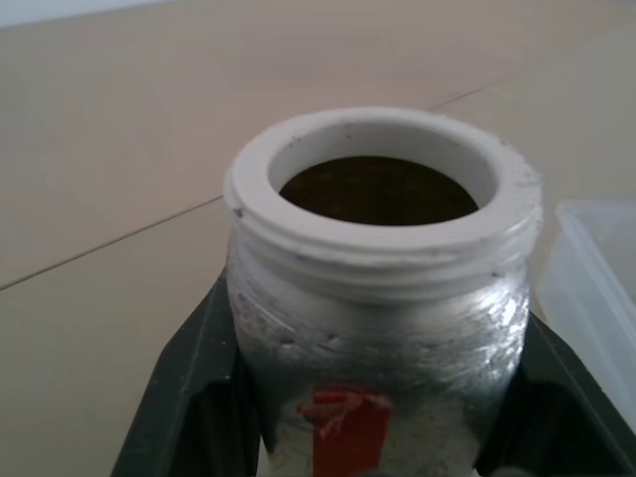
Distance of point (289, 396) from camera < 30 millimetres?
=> No.
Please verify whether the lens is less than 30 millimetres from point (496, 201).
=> No.
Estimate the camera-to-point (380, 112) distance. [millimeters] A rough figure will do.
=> 66
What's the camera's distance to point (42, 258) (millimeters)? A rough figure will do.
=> 201
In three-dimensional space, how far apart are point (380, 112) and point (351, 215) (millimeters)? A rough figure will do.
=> 18
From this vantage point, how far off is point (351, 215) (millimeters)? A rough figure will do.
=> 74
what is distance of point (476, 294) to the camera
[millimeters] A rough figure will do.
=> 53
